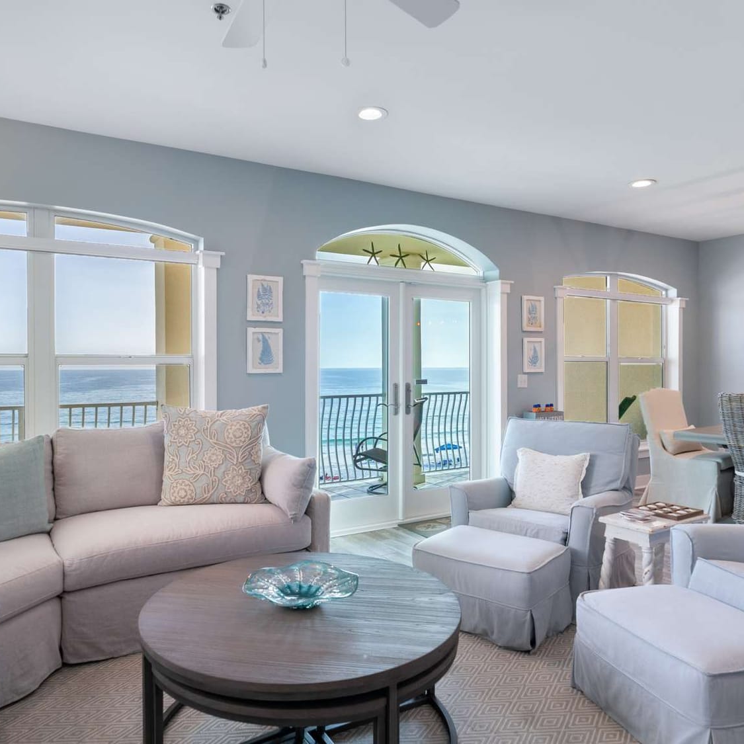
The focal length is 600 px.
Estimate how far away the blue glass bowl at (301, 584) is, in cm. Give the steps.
Endpoints: (248, 595), (358, 575)
Actual size ≈ 35.9 cm
Size in the image = √((358 − 248)² + (595 − 575)²) = 112 px
Distance from the camera = focal length × actual size / size in the image = 600 × 35.9 / 112 = 192.3 cm
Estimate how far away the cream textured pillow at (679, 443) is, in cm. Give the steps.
Endpoints: (658, 434), (705, 448)
Actual size ≈ 38.4 cm
Size in the image = √((705 − 658)² + (448 − 434)²) = 49 px
Distance from the camera = focal length × actual size / size in the image = 600 × 38.4 / 49 = 470.2 cm
